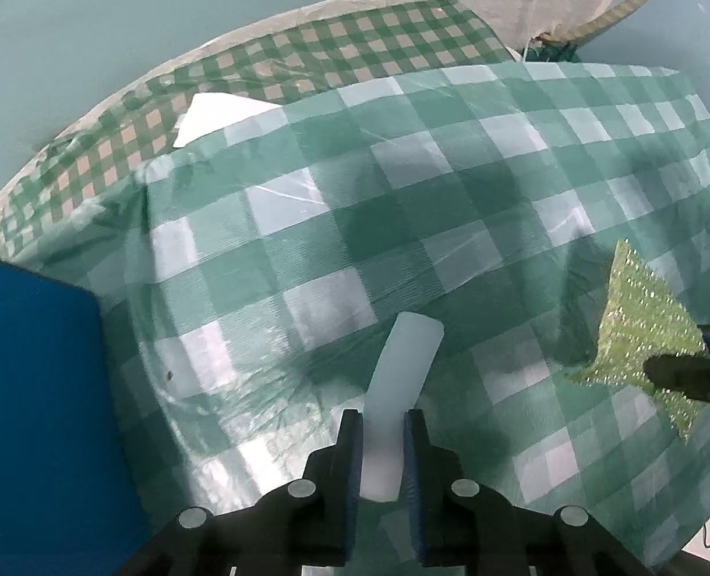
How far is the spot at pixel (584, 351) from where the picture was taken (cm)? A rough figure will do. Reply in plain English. About 16 cm.
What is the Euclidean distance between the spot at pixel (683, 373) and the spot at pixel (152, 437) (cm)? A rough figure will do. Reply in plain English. It's about 25 cm.
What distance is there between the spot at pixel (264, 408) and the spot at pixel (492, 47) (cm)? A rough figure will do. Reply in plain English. roughly 79 cm
